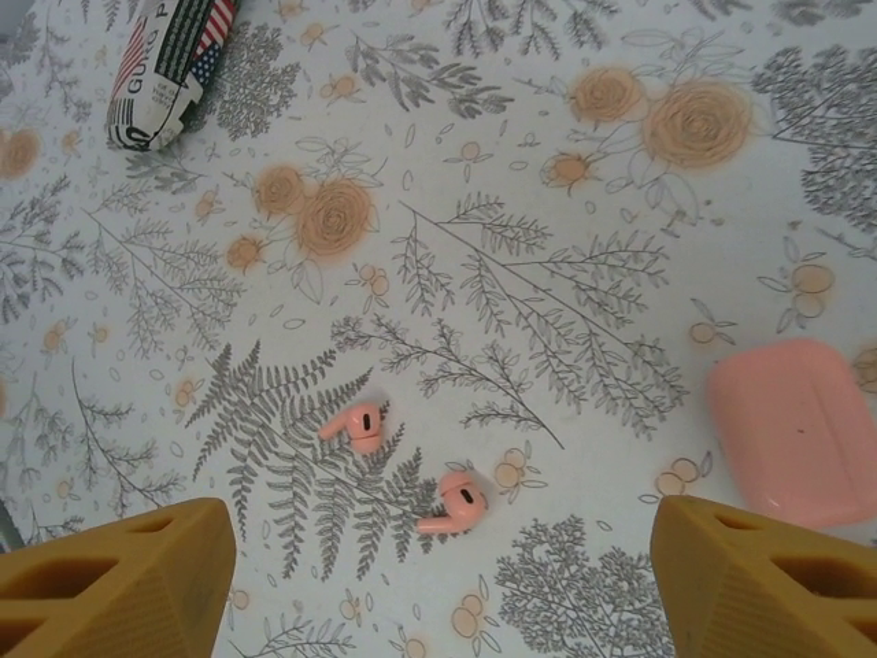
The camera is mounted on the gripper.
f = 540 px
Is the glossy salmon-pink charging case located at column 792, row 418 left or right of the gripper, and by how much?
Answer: Right: 11.3 cm
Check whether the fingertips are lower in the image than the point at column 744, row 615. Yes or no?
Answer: No
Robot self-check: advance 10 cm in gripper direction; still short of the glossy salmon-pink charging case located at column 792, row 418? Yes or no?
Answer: No
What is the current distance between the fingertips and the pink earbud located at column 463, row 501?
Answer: 12.2 cm
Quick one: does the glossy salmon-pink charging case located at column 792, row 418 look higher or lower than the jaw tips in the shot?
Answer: Higher
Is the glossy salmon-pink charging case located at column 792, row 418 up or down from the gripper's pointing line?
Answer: Down
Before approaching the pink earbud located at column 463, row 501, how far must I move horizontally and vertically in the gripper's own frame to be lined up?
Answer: Right: 0.9 cm, down: 8.2 cm
